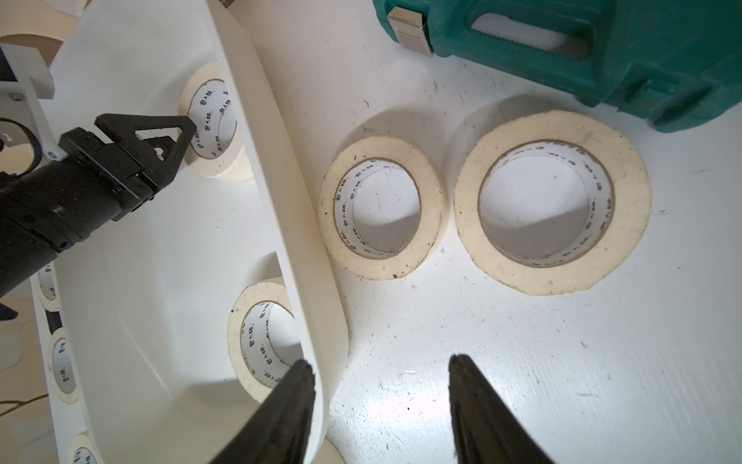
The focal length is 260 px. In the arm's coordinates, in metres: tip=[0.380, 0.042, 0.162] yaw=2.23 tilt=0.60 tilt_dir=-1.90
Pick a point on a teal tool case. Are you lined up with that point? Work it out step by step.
Teal tool case: at (661, 66)
Spot straight below the gripper: (435, 291)
Error right in the picture ~ 0.130 m
Error up in the picture ~ 0.136 m
Picture right, in the arm's axes = (cos(yaw), sin(yaw)) = (cos(2.23), sin(2.23)) = (-0.612, 0.790)
Picture up, in the arm's axes = (-sin(yaw), cos(yaw)) = (-0.790, -0.612)
Move = error right * picture right + error up * picture up = 0.130 * (-0.612, 0.790) + 0.136 * (-0.790, -0.612) = (-0.187, 0.019) m
Target = tip + move = (0.380, 0.042) + (-0.187, 0.019) = (0.193, 0.061) m
Length of the move = sqrt((-0.187)**2 + 0.019**2) = 0.188 m
Lined up (within 0.02 m)? 0.188 >= 0.02, so no
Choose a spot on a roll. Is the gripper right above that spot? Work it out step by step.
Roll: at (565, 136)
Spot straight below the gripper: (435, 291)
Error right in the picture ~ 0.090 m
Error up in the picture ~ 0.110 m
Picture right, in the arm's axes = (cos(yaw), sin(yaw)) = (cos(2.23), sin(2.23)) = (-0.612, 0.790)
Picture up, in the arm's axes = (-sin(yaw), cos(yaw)) = (-0.790, -0.612)
Move = error right * picture right + error up * picture up = 0.090 * (-0.612, 0.790) + 0.110 * (-0.790, -0.612) = (-0.142, 0.004) m
Target = tip + move = (0.380, 0.042) + (-0.142, 0.004) = (0.238, 0.046) m
Length of the move = sqrt((-0.142)**2 + 0.004**2) = 0.142 m
Lined up (within 0.02 m)? 0.142 >= 0.02, so no
